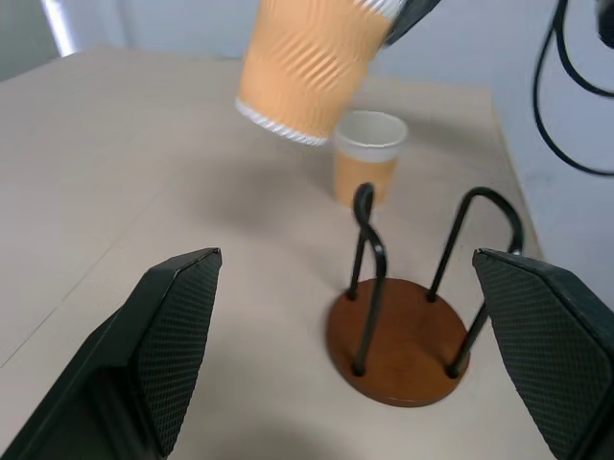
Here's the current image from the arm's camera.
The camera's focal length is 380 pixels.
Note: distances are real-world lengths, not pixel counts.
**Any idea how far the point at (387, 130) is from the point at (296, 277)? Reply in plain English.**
From the point at (387, 130) to the point at (296, 277) it is 165 mm.

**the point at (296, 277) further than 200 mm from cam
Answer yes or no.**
yes

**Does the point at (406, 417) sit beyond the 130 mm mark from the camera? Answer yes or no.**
yes

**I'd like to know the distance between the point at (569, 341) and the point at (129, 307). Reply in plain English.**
From the point at (569, 341) to the point at (129, 307) it is 78 mm.

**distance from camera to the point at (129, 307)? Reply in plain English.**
Along the camera's viewing axis, the point at (129, 307) is 67 mm out.

